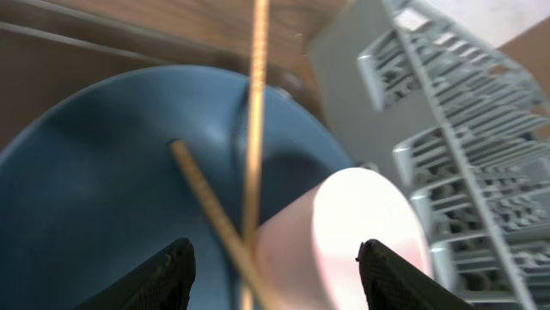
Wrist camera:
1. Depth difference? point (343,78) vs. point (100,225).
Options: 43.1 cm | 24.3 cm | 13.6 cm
13.6 cm
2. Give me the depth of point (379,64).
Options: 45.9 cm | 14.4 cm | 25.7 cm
25.7 cm
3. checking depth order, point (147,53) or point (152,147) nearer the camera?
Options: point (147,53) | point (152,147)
point (152,147)
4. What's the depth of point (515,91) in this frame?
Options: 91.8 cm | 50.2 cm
50.2 cm
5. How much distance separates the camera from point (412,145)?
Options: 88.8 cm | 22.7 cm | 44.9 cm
22.7 cm
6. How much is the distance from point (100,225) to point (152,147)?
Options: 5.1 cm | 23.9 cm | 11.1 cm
5.1 cm
